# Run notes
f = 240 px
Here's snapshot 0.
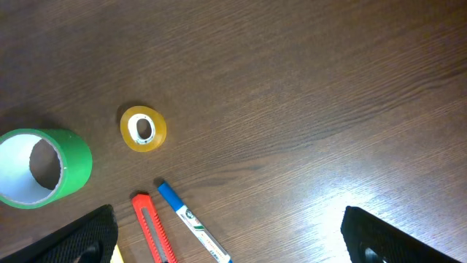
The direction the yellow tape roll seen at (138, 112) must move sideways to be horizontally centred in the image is right.
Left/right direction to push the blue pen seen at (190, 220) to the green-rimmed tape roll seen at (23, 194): left.
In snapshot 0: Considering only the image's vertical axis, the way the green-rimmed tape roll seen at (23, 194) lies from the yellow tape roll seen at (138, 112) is down.
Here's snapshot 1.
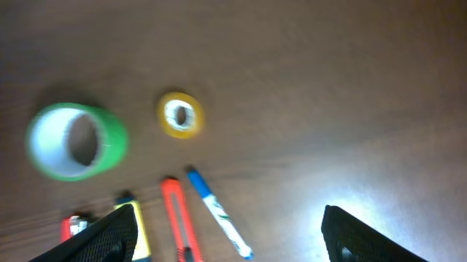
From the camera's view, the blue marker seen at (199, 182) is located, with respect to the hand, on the left.
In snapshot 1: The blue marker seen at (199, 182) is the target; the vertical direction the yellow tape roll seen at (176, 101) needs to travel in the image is down.
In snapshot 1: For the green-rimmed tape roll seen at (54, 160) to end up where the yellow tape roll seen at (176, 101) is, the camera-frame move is 14.4 centimeters to the right, 7.3 centimeters up and 1.5 centimeters forward.
